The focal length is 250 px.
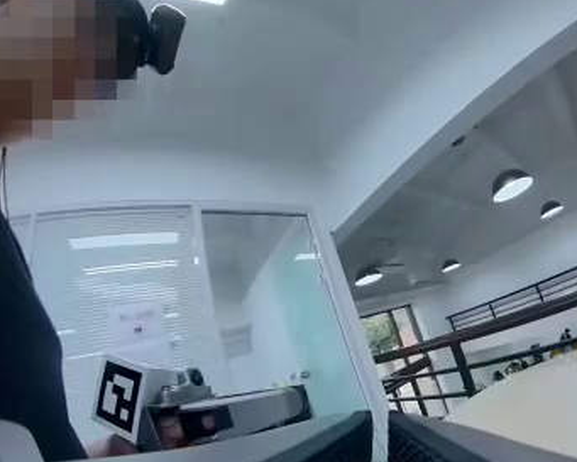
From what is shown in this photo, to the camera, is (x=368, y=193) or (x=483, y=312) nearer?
(x=368, y=193)

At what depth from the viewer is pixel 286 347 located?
6.064ft

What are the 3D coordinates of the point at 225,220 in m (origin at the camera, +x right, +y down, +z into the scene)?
(-0.458, -0.078, 1.977)

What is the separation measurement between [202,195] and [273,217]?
0.563 m

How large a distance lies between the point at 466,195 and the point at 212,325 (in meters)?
5.394

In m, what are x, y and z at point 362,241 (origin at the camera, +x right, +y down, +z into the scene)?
(1.560, 0.193, 5.327)

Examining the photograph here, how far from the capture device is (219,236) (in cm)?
191.4

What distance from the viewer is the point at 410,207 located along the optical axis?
472.8 centimetres

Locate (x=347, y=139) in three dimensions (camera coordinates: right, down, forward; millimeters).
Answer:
(486, -823, 2236)

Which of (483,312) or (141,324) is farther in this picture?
(483,312)

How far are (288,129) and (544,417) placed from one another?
114.14 inches

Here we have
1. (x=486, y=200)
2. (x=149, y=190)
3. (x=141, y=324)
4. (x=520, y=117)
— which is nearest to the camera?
(x=141, y=324)

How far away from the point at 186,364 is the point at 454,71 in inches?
91.09

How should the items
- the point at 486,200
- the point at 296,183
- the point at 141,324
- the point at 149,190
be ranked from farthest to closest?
the point at 486,200, the point at 296,183, the point at 149,190, the point at 141,324

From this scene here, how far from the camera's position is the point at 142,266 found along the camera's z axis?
1576 mm

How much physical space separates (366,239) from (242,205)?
3890 mm

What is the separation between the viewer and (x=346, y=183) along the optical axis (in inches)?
85.61

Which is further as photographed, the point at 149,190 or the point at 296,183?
the point at 296,183

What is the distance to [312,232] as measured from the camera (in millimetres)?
2203

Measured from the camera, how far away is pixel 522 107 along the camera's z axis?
2.749m

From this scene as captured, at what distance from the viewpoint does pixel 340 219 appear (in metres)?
2.191

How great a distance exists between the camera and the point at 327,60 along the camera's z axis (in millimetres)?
2227

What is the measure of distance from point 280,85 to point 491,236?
21.323 ft
